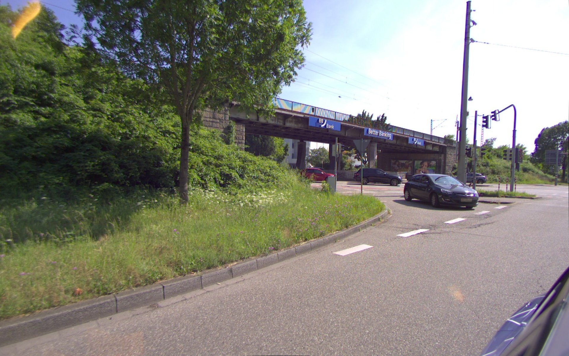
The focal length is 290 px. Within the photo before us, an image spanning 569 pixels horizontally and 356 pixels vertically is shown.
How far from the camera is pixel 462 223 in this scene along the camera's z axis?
9.05 meters

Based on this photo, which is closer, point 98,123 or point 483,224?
point 483,224

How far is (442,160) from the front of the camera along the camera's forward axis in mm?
51746

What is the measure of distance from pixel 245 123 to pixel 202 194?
18.4m

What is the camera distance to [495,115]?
24013mm

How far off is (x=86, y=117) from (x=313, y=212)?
28.6 ft

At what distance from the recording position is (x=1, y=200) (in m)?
6.58

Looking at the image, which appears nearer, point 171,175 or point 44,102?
point 171,175

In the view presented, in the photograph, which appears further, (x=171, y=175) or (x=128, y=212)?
(x=171, y=175)

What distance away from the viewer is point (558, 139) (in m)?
61.2

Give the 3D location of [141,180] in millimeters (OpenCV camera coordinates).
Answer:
(-4581, 181, 9669)

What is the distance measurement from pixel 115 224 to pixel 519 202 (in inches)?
726

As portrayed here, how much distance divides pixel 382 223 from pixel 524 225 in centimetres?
408

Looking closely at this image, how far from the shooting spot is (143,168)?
9616 mm

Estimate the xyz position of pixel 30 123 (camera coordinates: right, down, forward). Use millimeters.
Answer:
(-8469, -1648, 9959)

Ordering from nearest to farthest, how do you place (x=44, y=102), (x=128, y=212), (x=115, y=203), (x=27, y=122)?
(x=128, y=212) → (x=115, y=203) → (x=27, y=122) → (x=44, y=102)

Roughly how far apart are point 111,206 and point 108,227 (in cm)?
147

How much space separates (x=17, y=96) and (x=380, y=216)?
518 inches

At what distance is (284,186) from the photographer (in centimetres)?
1281

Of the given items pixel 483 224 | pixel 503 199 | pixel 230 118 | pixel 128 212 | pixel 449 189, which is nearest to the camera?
pixel 128 212

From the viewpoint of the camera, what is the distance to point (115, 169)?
820 centimetres

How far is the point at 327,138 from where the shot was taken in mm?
38521

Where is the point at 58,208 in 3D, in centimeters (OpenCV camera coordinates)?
(-519, 75, 686)
